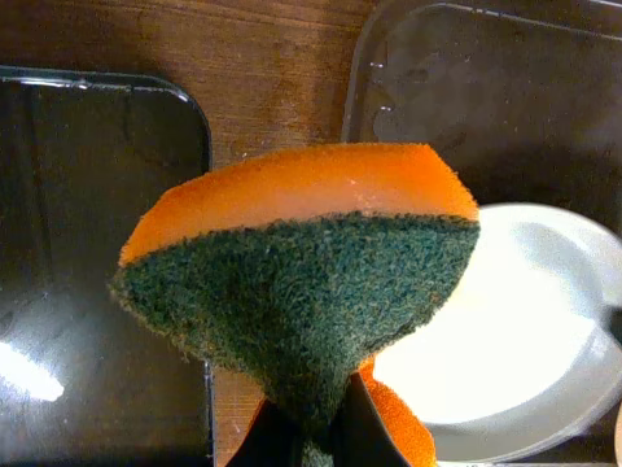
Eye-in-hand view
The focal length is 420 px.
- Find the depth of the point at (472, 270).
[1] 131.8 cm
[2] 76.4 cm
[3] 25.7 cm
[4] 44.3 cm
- [3] 25.7 cm
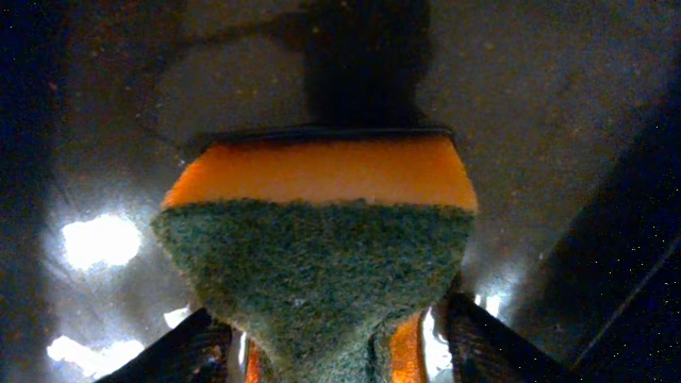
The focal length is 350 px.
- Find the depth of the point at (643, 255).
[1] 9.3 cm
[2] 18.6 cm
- [1] 9.3 cm
